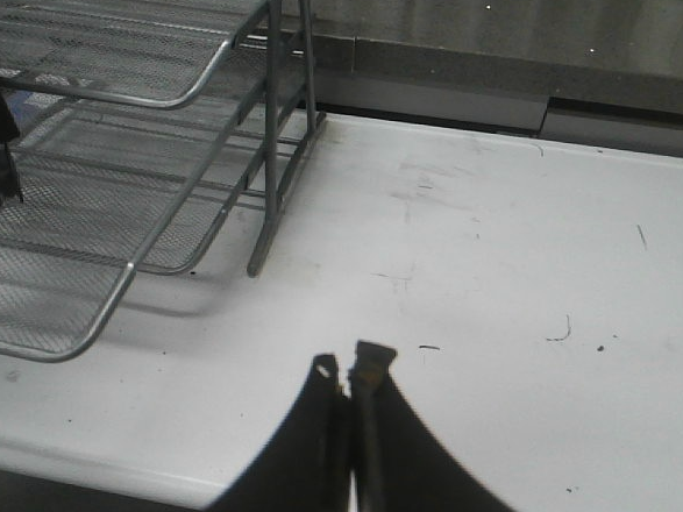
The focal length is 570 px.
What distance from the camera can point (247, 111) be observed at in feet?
1.371

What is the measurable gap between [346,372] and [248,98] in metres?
0.348

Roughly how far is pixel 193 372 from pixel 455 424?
0.179m

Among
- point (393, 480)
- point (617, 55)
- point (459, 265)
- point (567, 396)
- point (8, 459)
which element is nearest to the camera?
point (393, 480)

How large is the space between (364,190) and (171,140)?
21.3 centimetres

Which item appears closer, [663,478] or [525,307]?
[663,478]

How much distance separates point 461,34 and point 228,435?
50.3 centimetres

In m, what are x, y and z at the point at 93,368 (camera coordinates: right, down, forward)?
(-0.169, 0.076, 0.394)

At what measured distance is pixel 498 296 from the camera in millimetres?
471

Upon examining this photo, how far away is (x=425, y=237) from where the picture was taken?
1.711 feet

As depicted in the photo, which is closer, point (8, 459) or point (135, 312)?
point (8, 459)

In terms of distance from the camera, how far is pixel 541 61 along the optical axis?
599 mm

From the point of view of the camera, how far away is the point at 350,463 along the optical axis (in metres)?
0.099

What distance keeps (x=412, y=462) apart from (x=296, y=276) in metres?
0.402

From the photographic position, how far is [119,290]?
0.293 m

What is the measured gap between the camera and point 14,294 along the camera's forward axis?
0.439 meters

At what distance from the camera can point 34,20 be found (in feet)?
1.497

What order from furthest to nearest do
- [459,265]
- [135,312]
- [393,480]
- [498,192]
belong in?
[498,192] > [459,265] > [135,312] > [393,480]

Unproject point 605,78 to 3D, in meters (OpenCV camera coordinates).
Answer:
(0.275, -0.185, 0.598)

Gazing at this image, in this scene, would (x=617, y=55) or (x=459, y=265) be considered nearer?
(x=459, y=265)

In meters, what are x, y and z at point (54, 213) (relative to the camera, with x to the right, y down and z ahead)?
(-0.253, -0.037, 0.505)

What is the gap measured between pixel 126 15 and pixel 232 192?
7.11 inches

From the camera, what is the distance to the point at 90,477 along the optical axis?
0.341 m
